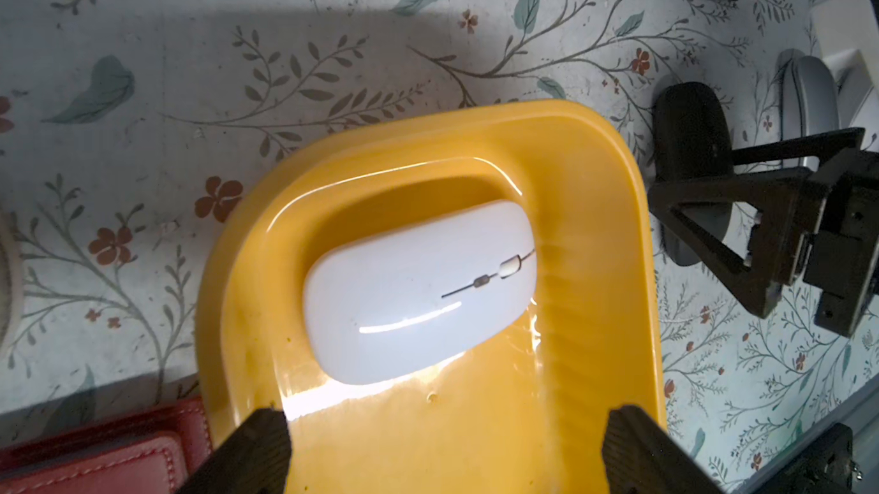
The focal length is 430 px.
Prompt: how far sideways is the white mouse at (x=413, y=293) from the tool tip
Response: 0.4 in to the left, roughly.

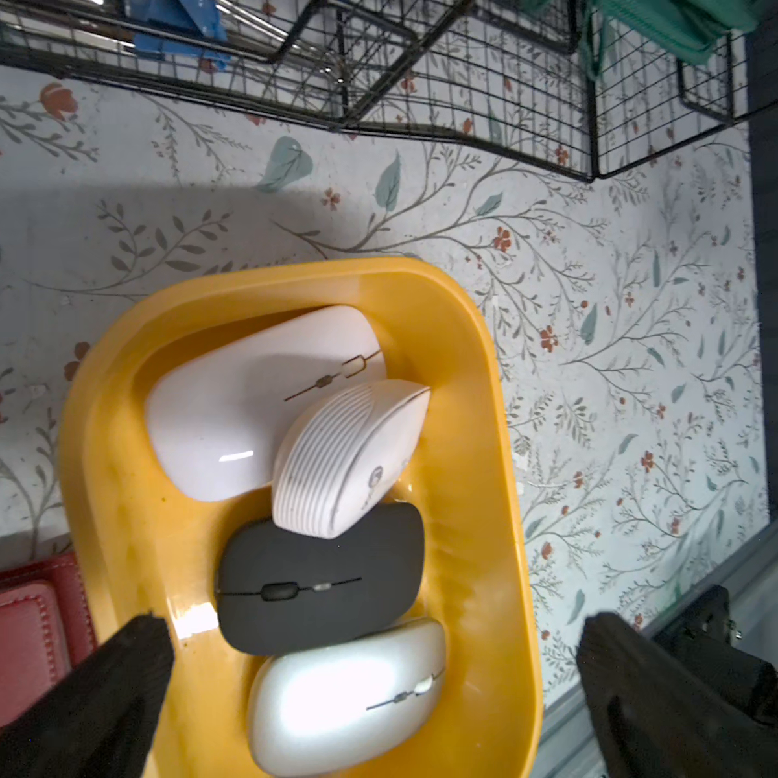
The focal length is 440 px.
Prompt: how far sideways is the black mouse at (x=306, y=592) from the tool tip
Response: 1.0 in to the left, roughly.

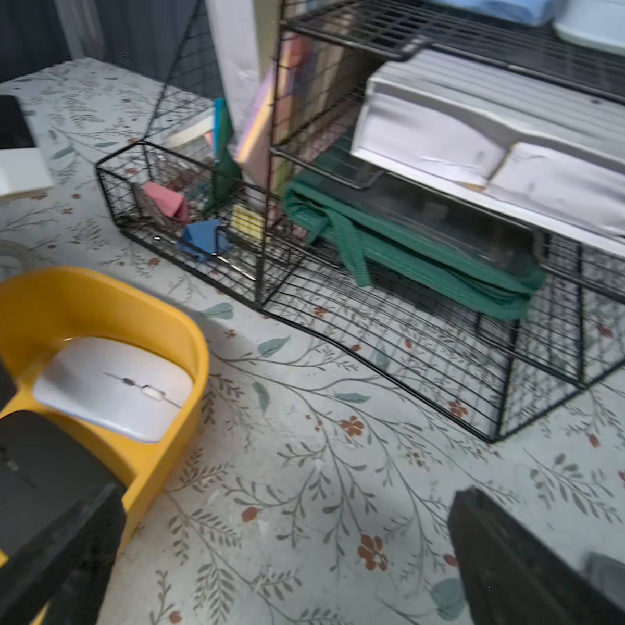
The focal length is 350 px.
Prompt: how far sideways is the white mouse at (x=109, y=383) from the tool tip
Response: 4.9 in to the left, roughly.

